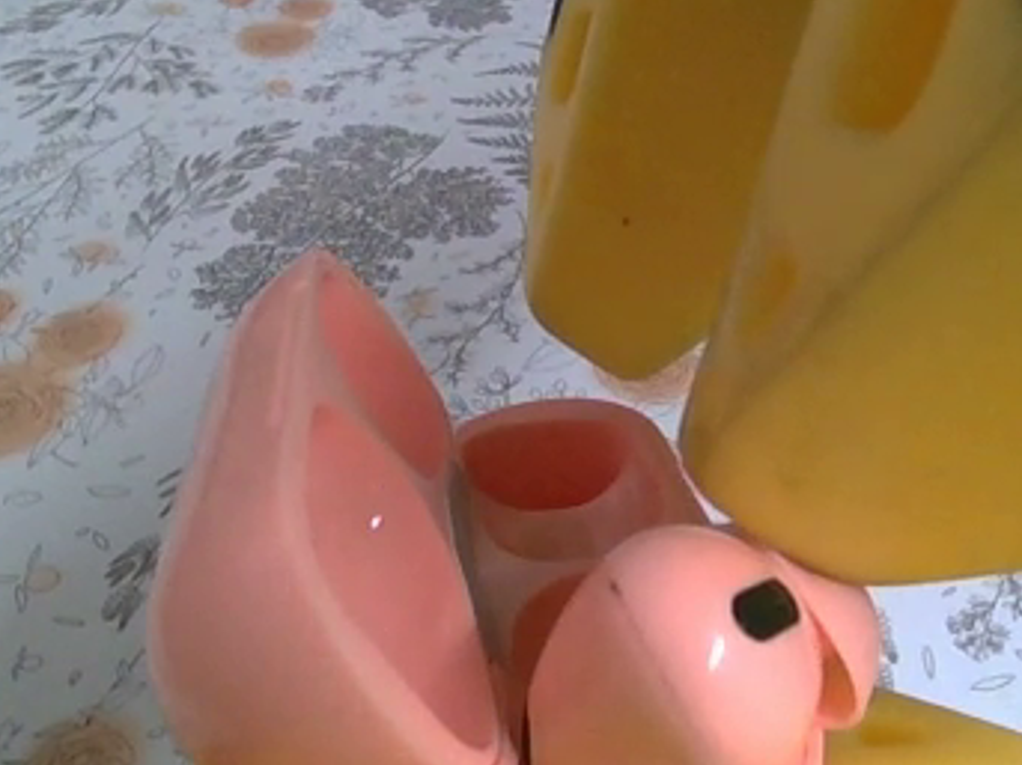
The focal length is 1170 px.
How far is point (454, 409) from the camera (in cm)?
40.0
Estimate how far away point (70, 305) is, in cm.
42.6
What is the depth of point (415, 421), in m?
0.093
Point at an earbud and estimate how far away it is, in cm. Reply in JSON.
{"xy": [698, 656], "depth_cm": 5.7}
